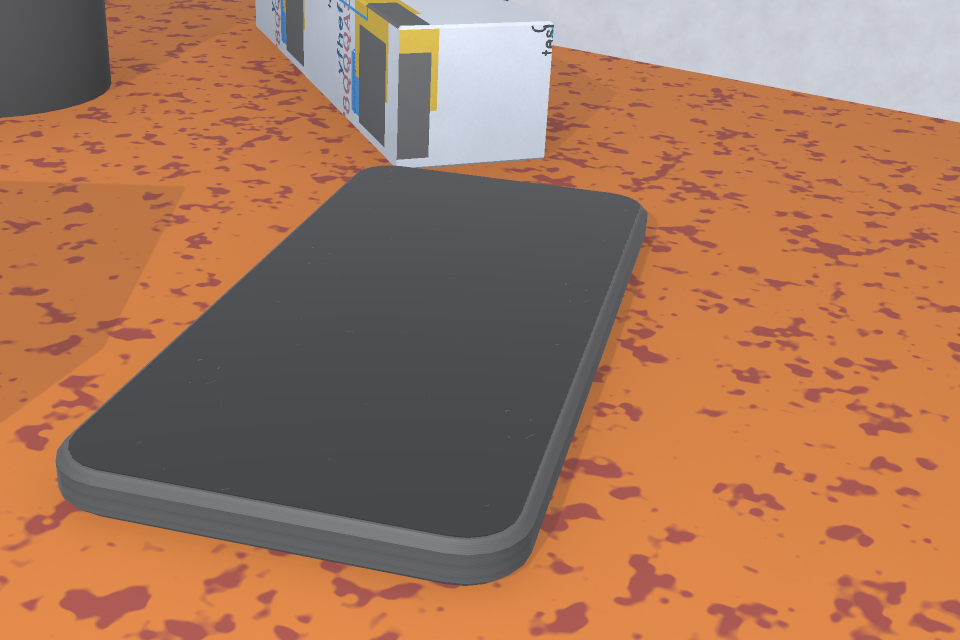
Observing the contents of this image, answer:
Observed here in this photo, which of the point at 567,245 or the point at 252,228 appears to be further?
the point at 252,228

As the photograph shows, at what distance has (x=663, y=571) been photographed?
18.2 cm

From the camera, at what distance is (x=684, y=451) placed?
21.3 centimetres

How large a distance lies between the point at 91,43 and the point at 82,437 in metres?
0.226

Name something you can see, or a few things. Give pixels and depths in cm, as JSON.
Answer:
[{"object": "box", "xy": [425, 73], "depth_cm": 33.2}]

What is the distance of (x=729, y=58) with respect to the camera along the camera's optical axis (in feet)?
9.369

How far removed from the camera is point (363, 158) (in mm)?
350

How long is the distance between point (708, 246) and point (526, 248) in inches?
2.13

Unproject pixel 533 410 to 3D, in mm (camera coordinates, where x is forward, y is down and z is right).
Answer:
(207, 15, 9)

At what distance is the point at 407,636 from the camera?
0.546 feet

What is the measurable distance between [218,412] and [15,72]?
20.9 centimetres

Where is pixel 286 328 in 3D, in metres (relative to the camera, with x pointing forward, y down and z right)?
(0.231, 0.002, -0.036)

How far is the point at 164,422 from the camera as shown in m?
0.198

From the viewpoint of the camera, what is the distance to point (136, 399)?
204 millimetres

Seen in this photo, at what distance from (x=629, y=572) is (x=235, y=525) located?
0.058m

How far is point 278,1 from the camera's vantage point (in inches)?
17.74

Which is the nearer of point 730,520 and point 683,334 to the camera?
point 730,520

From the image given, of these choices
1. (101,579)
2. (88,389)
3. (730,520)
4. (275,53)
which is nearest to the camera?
(101,579)
